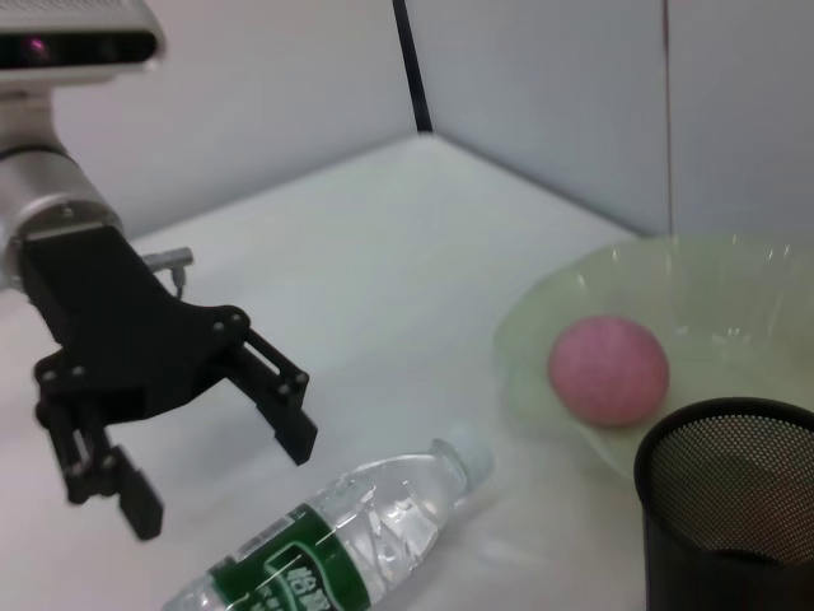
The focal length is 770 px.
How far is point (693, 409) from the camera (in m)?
0.312
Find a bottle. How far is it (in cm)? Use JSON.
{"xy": [331, 536], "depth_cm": 35.7}
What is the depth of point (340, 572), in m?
0.351
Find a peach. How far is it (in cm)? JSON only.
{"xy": [607, 369], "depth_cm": 42.2}
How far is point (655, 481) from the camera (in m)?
0.305
